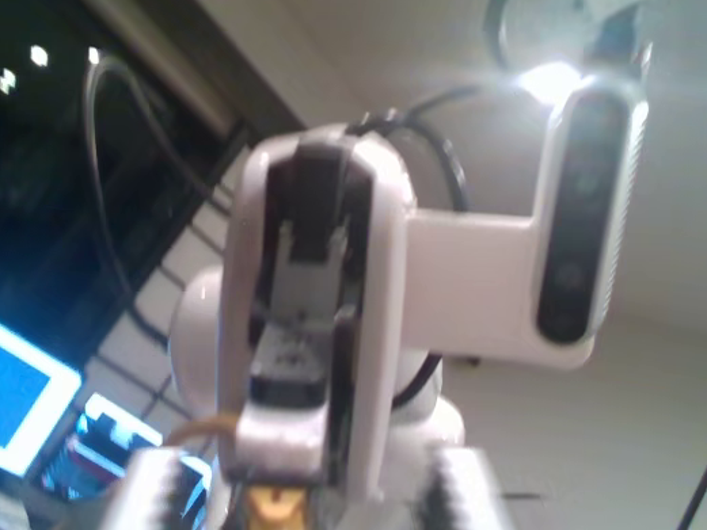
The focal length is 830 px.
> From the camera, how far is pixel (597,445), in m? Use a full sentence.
Pixel (597,445) lies at roughly 3.255 m from the camera.
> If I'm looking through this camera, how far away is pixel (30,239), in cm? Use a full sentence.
Pixel (30,239) appears at a camera distance of 302.9 cm.
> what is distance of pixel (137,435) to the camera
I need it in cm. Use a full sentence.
In camera coordinates, pixel (137,435) has a depth of 219.4 cm.
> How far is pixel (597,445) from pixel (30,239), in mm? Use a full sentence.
The straight-line distance between pixel (597,445) and pixel (30,239) is 2290 mm.
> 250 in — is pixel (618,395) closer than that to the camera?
yep
